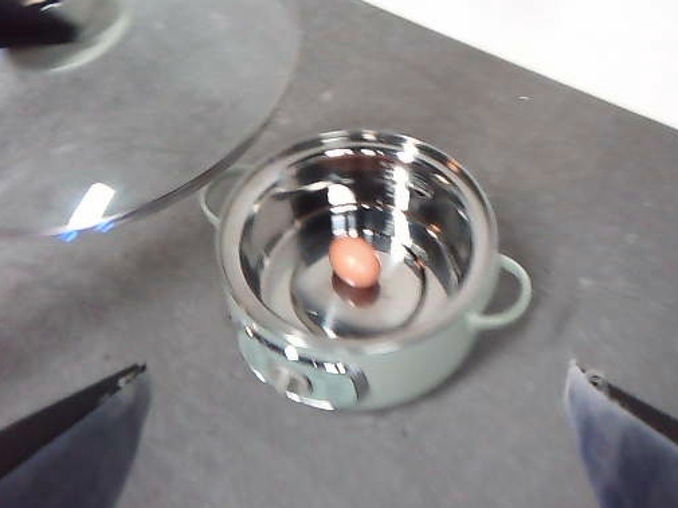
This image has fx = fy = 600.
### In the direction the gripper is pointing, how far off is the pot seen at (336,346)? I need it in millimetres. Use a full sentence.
The gripper's remaining advance to be level with the pot seen at (336,346) is 289 mm.

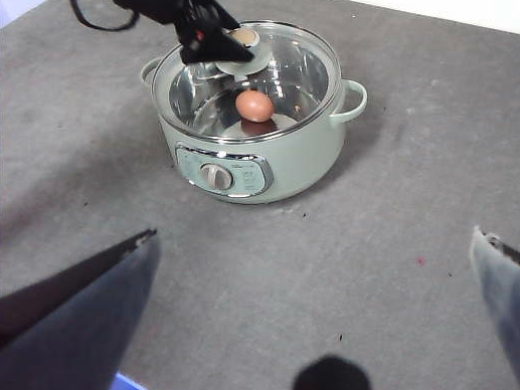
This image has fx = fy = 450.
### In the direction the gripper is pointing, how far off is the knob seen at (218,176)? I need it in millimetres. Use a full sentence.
The gripper's remaining advance to be level with the knob seen at (218,176) is 366 mm.

